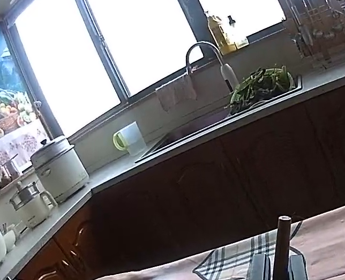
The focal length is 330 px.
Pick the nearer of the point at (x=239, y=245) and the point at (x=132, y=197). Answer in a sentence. Comparing the point at (x=239, y=245) and the point at (x=132, y=197), the smaller distance from the camera belongs to the point at (x=239, y=245).
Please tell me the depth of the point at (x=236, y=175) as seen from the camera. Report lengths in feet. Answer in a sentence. In camera coordinates, the point at (x=236, y=175) has a depth of 4.3 ft.
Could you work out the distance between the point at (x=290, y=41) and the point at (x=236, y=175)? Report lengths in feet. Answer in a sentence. The real-world distance between the point at (x=290, y=41) and the point at (x=236, y=175) is approximately 2.6 ft.
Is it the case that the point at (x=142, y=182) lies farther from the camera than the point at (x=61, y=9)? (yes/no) No
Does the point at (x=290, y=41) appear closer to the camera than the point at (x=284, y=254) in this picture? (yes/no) No
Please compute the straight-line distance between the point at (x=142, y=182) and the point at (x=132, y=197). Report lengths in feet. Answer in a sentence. The segment joining the point at (x=142, y=182) and the point at (x=132, y=197) has a length of 0.3 ft.
